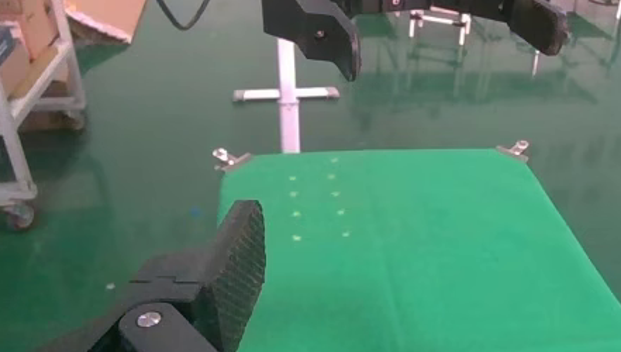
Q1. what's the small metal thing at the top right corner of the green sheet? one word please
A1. clip

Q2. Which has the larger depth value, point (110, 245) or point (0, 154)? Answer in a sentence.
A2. Of point (110, 245) and point (0, 154), the one farther from the camera is point (0, 154).

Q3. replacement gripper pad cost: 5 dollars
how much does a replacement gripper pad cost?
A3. a replacement gripper pad costs 5 dollars.

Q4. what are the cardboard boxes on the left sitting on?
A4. they're on a white metal cart with wheels.

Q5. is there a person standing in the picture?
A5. no, there's nobody in view.

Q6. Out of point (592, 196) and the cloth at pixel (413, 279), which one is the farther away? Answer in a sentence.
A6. From the camera's viewpoint, the farther of point (592, 196) and the cloth at pixel (413, 279) is point (592, 196).

